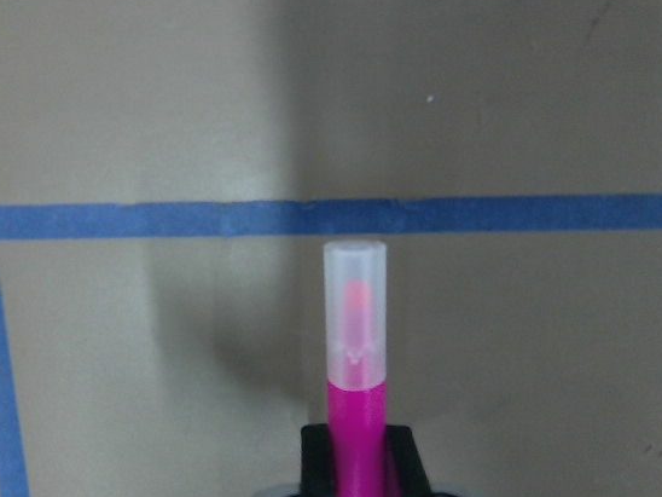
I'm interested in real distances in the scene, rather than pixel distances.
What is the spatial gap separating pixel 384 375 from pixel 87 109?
0.355 feet

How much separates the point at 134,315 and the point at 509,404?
0.380ft

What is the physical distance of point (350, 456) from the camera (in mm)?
139

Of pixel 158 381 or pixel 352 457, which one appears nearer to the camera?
pixel 352 457

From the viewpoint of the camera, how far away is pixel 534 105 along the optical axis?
0.508 feet

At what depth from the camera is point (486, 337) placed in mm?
167

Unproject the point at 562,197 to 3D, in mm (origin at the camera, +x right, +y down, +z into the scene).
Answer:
(65, -14, 160)

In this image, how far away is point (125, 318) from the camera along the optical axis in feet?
0.537

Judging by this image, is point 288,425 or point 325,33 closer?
point 325,33

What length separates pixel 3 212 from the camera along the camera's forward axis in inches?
6.18

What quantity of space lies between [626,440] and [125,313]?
158 millimetres

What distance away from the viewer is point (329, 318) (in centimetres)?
14.6

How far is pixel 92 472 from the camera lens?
0.173m

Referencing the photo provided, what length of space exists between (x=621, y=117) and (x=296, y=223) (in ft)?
0.307

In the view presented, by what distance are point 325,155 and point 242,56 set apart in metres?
0.034

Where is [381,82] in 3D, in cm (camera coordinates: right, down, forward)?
(1.3, -4.5, 15.3)

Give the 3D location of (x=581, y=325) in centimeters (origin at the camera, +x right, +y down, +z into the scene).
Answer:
(7.4, 2.3, 16.7)

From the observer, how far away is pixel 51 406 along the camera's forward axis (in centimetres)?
16.9

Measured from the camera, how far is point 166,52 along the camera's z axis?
150mm

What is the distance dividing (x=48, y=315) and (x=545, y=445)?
0.512 feet

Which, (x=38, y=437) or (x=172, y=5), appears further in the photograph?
(x=38, y=437)
